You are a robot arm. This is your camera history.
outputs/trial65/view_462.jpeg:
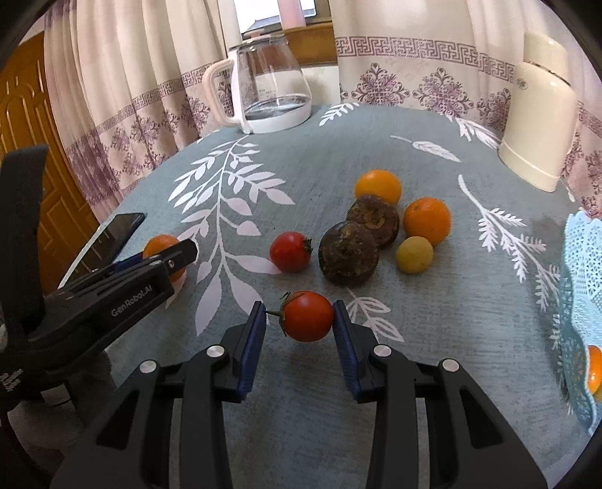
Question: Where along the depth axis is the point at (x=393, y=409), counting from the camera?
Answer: The point at (x=393, y=409) sits about 0.05 m away.

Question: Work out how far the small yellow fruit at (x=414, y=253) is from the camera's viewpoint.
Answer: 0.14 m, roughly.

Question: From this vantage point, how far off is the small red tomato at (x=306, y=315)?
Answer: Roughly 0.11 m.

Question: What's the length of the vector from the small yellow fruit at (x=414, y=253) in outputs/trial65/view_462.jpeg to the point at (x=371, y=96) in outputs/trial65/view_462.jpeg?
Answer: About 0.47 m.

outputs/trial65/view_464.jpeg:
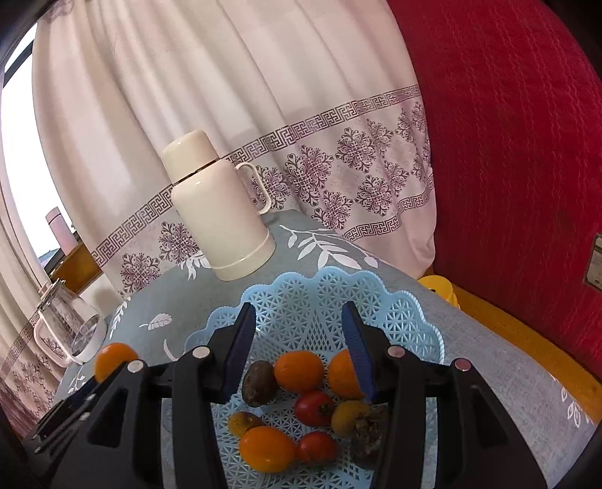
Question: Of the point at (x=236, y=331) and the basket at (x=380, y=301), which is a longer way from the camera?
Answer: It would be the basket at (x=380, y=301).

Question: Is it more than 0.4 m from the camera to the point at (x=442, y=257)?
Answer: Yep

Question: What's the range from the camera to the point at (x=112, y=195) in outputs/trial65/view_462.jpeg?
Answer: Maybe 1.06 m.

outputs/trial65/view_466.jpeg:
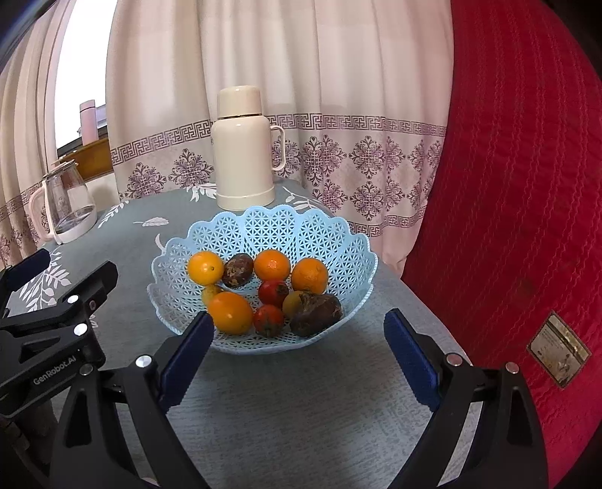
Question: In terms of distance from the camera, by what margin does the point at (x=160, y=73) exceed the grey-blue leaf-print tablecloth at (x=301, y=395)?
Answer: 0.29 m, approximately.

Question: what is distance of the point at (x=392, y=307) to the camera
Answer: Maybe 0.21 m.

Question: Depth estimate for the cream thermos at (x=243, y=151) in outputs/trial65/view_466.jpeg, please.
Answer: Maybe 0.39 m.

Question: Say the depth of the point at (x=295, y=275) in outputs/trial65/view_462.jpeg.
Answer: Somewhere near 0.17 m.

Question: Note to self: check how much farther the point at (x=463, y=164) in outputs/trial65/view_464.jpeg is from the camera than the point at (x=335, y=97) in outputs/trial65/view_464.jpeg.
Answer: by 0.12 m

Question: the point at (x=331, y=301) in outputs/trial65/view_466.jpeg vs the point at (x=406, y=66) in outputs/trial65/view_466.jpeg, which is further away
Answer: The point at (x=406, y=66) in outputs/trial65/view_466.jpeg is the more distant one.

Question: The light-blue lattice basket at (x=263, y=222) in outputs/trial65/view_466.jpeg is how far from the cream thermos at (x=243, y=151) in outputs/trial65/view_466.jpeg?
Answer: ~0.18 m

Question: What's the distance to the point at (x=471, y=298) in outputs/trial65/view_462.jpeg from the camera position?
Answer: It's about 0.13 m away.

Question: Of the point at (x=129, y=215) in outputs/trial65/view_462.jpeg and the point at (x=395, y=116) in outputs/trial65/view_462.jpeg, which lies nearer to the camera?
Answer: The point at (x=129, y=215) in outputs/trial65/view_462.jpeg is closer.

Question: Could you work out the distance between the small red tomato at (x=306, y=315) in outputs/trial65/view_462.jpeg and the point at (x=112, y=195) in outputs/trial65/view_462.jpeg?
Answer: I get 1.55 m.

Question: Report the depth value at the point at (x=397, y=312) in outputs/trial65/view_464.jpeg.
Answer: Roughly 0.15 m from the viewpoint.

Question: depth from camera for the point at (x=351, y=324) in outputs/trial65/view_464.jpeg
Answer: 0.10 m, roughly.

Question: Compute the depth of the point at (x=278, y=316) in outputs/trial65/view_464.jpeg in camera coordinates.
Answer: Estimated at 0.22 m.

